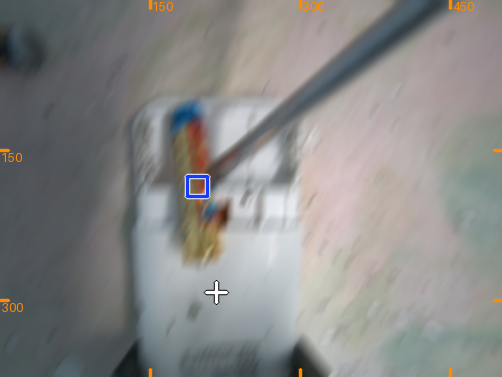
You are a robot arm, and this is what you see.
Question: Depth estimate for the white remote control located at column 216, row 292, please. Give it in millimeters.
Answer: About 76 mm.

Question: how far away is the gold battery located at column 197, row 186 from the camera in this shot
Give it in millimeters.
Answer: About 68 mm.

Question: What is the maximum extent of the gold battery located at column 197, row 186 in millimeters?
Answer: About 42 mm.

